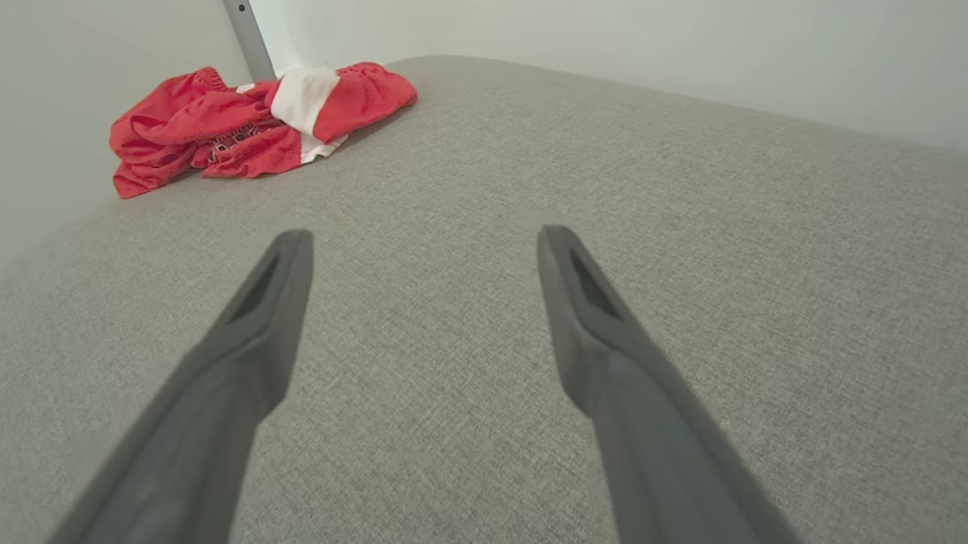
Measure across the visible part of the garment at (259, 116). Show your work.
True span: about 23.7 cm
Opposite edges: (110, 141), (414, 91)
Span in the image = sqrt((414 - 110)^2 + (141 - 91)^2) = 308 px
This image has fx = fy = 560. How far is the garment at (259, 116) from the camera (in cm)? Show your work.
Distance = focal length * true span / span in the image = 560 * 23.7 / 308 = 43.1 cm
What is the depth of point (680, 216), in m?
0.258
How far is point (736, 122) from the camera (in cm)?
32.6
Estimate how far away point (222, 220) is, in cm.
36.1
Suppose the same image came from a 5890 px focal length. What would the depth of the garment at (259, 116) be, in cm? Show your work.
Distance = focal length * true span / span in the image = 5890 * 23.7 / 308 = 453.2 cm
